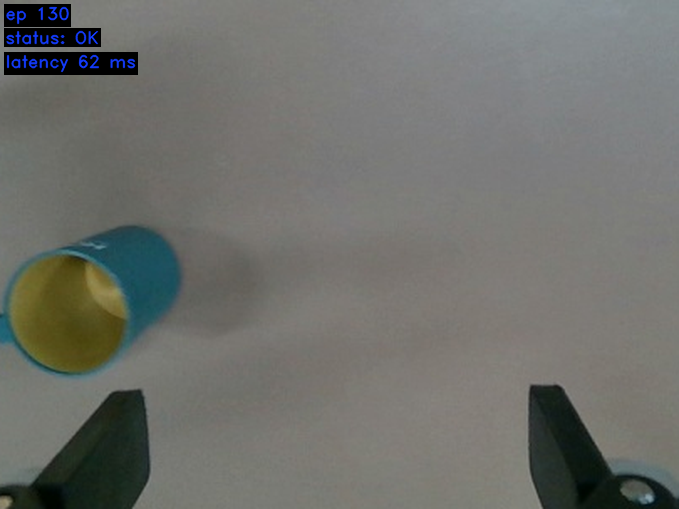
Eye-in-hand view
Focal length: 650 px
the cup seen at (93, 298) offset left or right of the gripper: 7.8 inches to the left
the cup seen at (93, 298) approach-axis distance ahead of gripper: 12.0 inches
